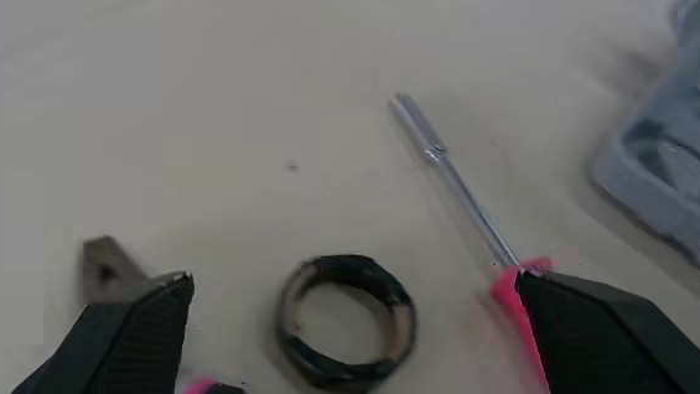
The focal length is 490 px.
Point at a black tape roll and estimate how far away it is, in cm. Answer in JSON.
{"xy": [354, 270], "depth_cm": 15.5}
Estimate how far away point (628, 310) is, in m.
0.072
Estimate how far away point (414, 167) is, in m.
0.188
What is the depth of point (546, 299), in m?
0.091
